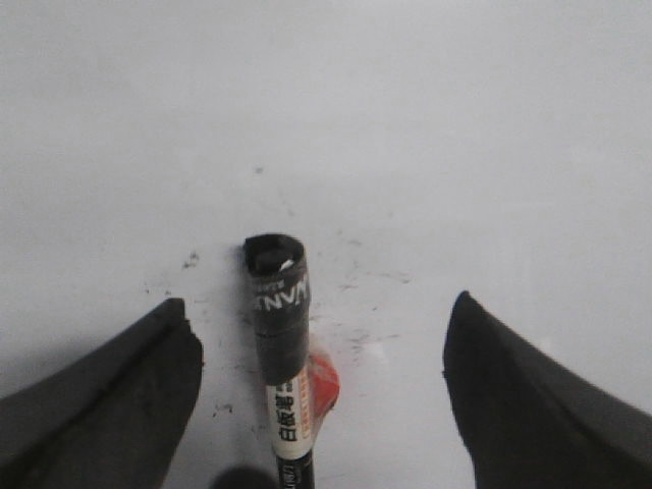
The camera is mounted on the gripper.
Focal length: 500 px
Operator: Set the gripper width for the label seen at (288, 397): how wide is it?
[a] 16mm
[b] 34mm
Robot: a
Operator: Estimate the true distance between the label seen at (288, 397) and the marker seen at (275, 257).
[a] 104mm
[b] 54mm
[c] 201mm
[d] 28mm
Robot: b
